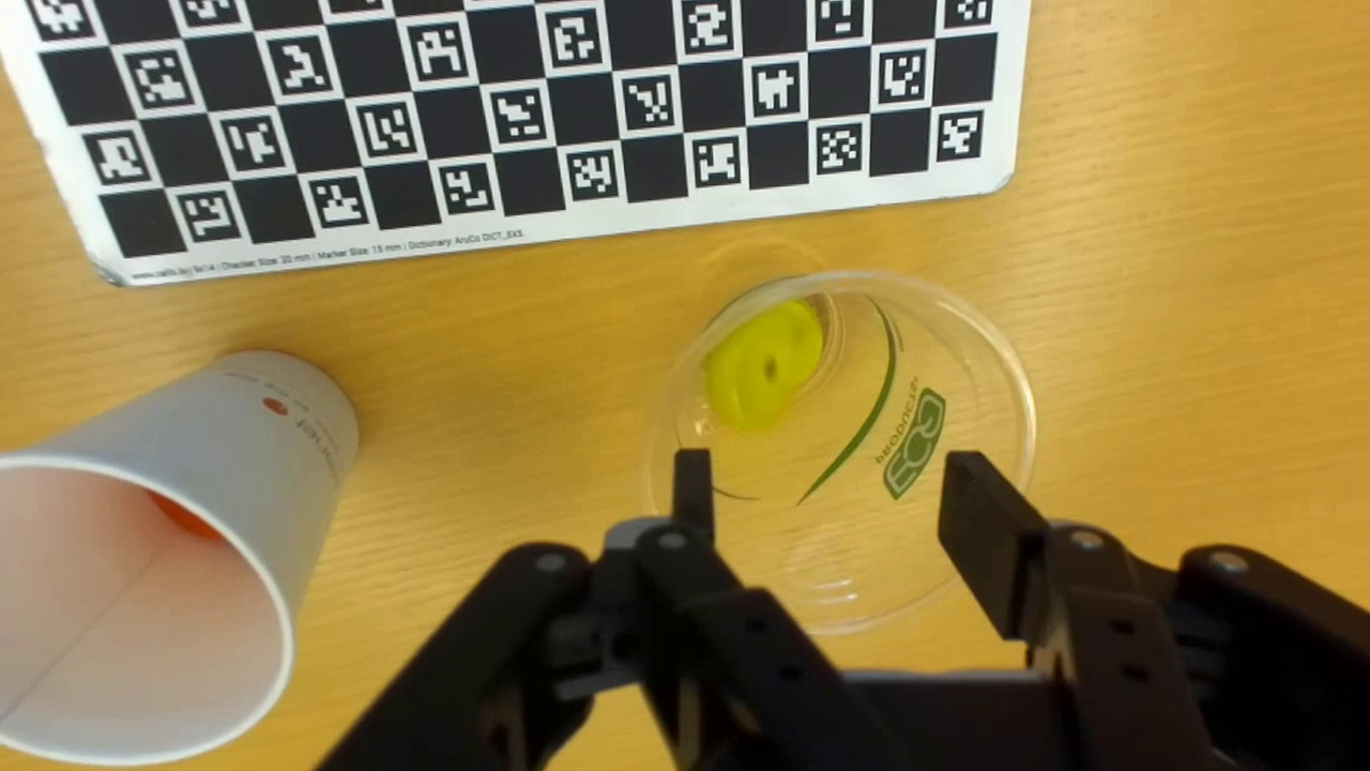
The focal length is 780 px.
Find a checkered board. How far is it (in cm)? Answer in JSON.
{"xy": [535, 182], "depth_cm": 25.0}
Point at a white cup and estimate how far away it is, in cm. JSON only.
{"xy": [290, 462], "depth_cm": 22.1}
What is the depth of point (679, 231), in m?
0.267
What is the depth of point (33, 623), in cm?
20.9
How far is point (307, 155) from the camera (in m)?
0.240
